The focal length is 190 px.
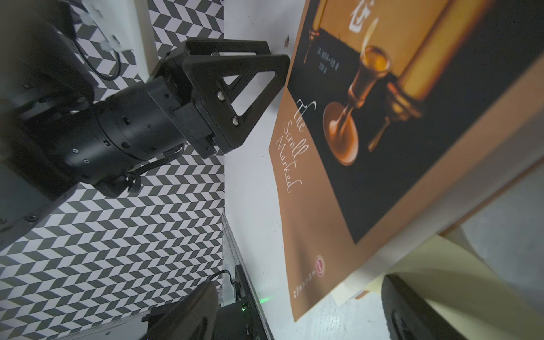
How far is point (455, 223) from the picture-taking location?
7.2cm

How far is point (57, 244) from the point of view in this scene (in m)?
0.423

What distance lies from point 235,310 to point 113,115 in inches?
12.06

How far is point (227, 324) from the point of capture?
0.977 ft

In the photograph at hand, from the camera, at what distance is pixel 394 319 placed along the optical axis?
0.078m

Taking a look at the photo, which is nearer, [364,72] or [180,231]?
[364,72]

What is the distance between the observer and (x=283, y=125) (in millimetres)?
160

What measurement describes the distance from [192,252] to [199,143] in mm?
522

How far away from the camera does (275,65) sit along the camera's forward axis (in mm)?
168

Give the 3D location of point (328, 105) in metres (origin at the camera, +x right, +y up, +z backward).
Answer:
(0.025, 0.034, -0.099)

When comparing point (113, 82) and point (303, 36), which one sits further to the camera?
point (113, 82)

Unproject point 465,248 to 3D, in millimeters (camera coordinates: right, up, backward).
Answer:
(69, -25, -71)

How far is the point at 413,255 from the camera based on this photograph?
83 mm

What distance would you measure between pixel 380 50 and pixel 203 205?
0.556 metres

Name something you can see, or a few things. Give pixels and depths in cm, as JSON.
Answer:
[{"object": "pale yellow sticky note", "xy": [426, 271], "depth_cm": 8.0}, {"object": "book", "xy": [367, 147], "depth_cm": 7.2}]

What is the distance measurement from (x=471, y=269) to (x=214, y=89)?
0.166 meters

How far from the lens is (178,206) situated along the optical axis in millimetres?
513

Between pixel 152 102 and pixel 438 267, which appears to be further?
pixel 152 102
